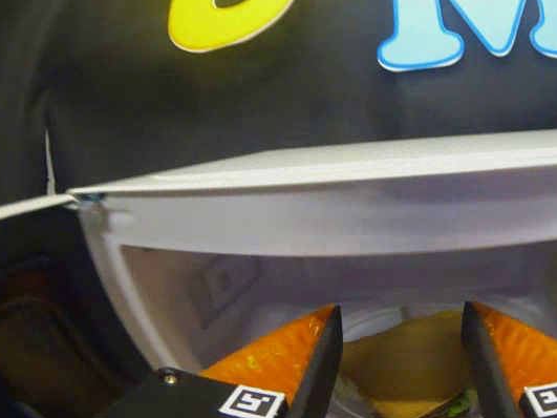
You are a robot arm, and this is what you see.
- At what distance from the camera does the microwave @ (456,202) appear? Reply in plain English.
- Looks like 8.9cm.
- Quick one: the point at (347,233) or the point at (270,44), which is farther out from the camera? Reply in plain English.
- The point at (270,44) is further.
- i need the depth for the point at (359,353)
Reply in plain English.
- 21.7cm from the camera.
- I'm wondering how far the point at (270,44) is from the microwave @ (456,202). Reply in plain English.
- ~46.0cm
- From where this photo was taken, how far away is the point at (515,15)? Reply in plain English.
- The camera is 28.5cm from the point at (515,15).
- What's the z-distance of the point at (229,158) from the camera? Reply in plain English.
- Depth: 53.1cm.
